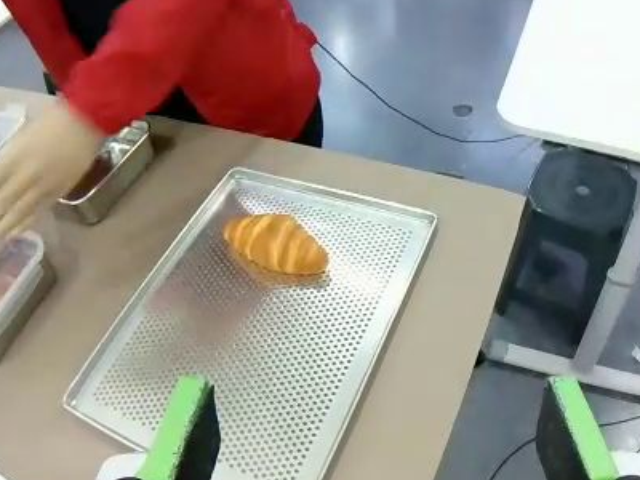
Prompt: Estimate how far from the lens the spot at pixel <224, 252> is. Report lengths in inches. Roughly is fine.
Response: 29 inches

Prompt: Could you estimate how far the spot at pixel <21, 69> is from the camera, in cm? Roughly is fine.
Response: 293 centimetres

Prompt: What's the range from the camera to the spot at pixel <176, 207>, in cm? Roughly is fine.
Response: 80 centimetres

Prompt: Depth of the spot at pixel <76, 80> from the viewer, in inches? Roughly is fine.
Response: 21 inches

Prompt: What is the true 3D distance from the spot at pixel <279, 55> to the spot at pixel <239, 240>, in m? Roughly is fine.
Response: 0.34 metres

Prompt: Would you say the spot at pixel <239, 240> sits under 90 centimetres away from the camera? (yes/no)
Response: Yes

